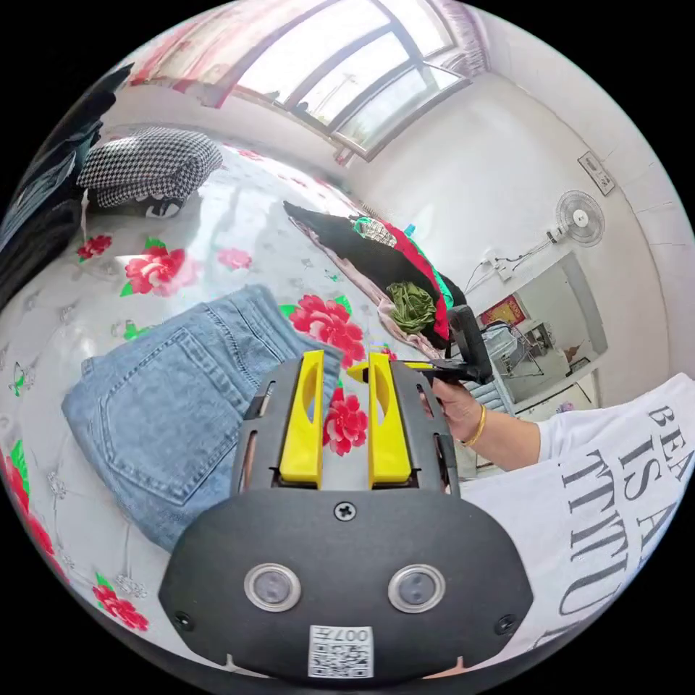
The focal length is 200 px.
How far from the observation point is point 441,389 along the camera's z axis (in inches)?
9.81

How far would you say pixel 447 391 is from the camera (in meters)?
0.249
